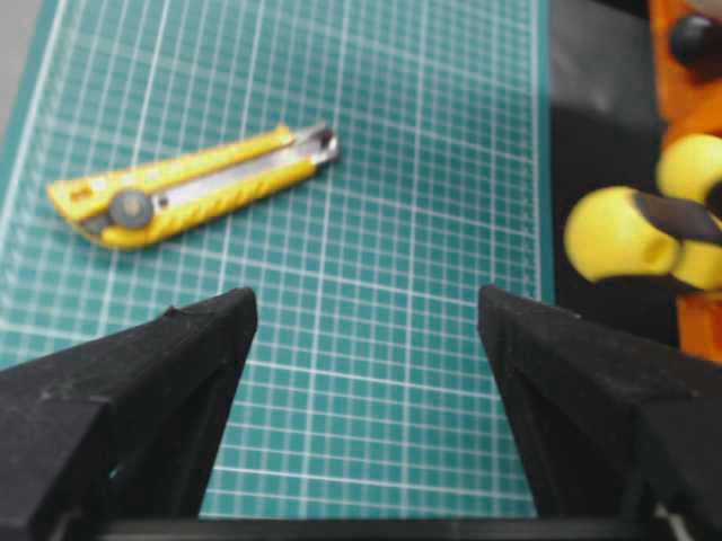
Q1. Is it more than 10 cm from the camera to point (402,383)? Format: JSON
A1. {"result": true}

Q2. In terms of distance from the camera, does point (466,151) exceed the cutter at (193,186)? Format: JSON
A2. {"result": true}

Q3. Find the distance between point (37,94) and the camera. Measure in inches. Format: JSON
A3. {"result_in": 13.3}

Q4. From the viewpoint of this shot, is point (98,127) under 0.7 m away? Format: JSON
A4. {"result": true}

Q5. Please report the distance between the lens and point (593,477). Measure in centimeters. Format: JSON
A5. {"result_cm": 11.7}

